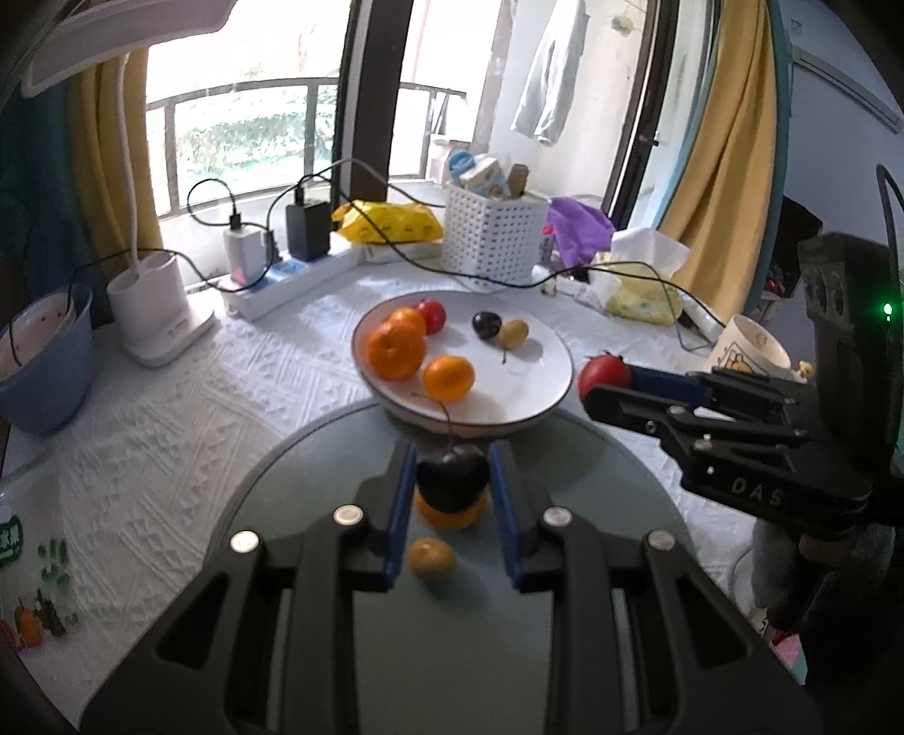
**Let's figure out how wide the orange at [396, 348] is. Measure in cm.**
Approx. 4.4 centimetres.

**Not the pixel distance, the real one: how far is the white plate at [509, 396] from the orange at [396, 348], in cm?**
Approx. 9.5 centimetres.

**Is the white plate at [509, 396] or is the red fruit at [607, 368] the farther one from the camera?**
The white plate.

